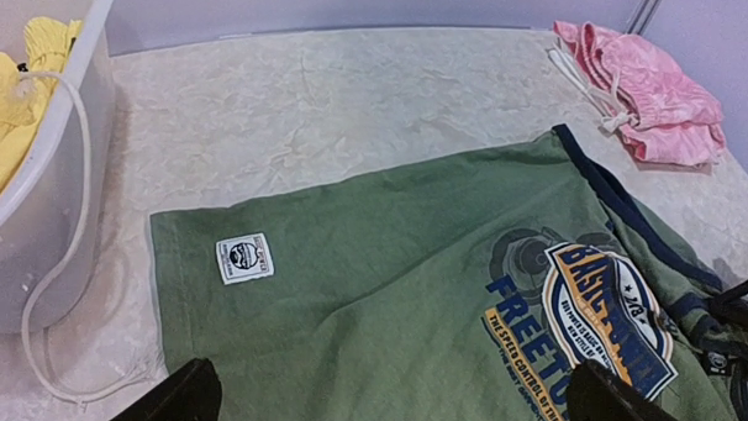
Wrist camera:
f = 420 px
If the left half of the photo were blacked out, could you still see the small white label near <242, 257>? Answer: no
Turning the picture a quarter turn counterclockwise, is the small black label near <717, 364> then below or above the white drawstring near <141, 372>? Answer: above
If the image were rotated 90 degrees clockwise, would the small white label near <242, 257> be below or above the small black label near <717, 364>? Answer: above
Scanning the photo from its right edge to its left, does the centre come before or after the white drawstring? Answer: before
